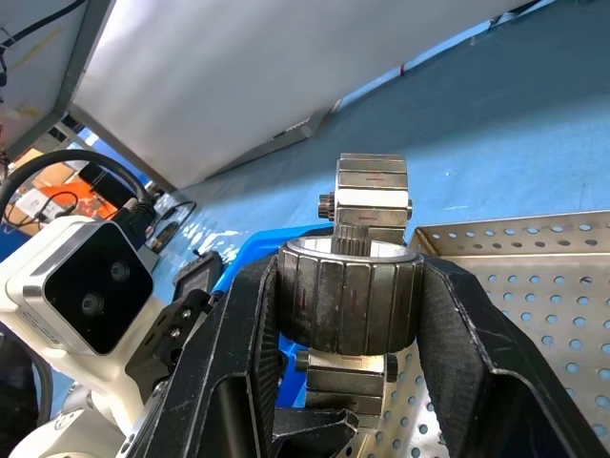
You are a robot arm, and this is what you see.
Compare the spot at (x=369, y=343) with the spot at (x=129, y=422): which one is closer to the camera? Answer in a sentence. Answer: The spot at (x=369, y=343) is nearer the lens.
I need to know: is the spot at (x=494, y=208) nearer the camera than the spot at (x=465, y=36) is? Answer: Yes.
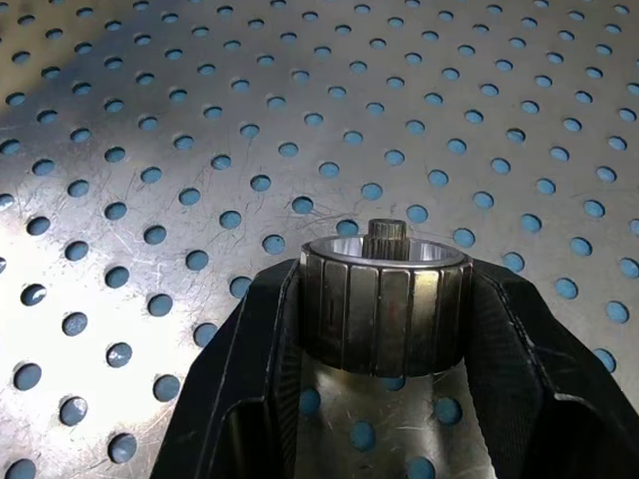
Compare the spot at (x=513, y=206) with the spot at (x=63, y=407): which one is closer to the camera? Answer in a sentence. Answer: The spot at (x=63, y=407) is nearer the lens.
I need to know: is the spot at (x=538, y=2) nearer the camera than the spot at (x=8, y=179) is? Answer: No.
